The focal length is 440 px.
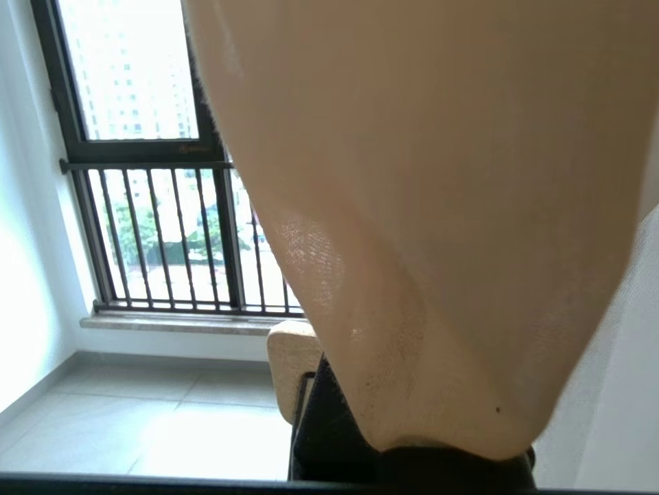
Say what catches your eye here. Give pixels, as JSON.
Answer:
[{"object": "curtains", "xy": [436, 227]}]

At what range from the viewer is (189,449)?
6.110ft

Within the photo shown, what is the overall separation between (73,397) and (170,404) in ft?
1.602

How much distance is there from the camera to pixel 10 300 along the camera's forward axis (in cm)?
210.1

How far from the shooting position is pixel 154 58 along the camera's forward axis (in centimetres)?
202.0

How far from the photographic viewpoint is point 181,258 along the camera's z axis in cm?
232.0

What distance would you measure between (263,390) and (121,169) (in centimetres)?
126.9

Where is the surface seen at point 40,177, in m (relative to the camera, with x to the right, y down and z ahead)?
(-1.358, -0.330, 2.154)

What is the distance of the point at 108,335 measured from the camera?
2.376 m

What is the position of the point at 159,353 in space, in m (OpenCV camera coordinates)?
(-0.897, 0.564, 2.394)

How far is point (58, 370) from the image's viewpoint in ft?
7.670

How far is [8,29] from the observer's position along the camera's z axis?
1.956 metres

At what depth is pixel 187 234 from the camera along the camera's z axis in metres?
2.266

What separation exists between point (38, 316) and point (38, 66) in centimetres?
117.0

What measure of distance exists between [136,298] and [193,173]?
791 millimetres
